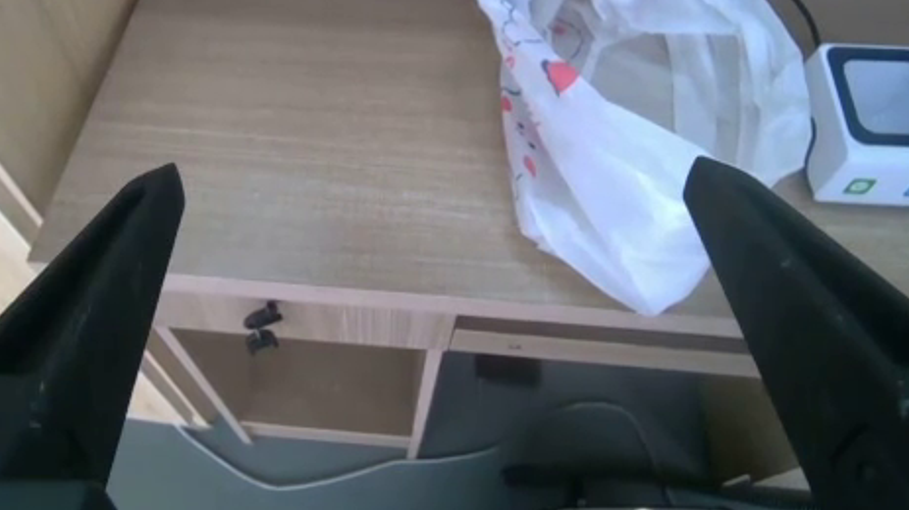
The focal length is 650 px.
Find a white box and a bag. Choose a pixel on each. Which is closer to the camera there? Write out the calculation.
White box: at (892, 153), depth ≈ 43.9 cm
Bag: at (652, 61), depth ≈ 54.3 cm
Depths: 43.9 < 54.3
Closer to the camera: white box
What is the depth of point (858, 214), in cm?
47.4
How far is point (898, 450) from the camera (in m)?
0.08
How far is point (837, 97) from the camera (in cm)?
45.6
